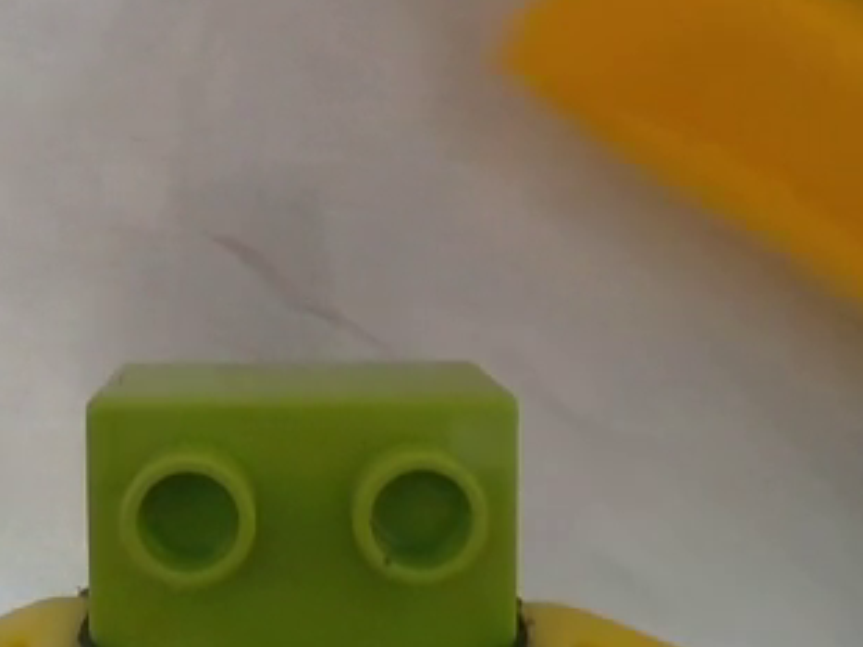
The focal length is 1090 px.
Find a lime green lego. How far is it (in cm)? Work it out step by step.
Pixel: (306, 528)
Endpoints: (95, 645), (514, 640)
Size in pixels = √((514 - 95)² + (645 - 640)²) = 419 px
Real size ≈ 3.1 cm
Distance = focal length · real size / size in pixels = 1090 · 3.1 / 419 = 8.1 cm
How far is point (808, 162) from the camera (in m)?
0.118
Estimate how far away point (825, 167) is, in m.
0.118
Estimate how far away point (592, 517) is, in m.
0.154
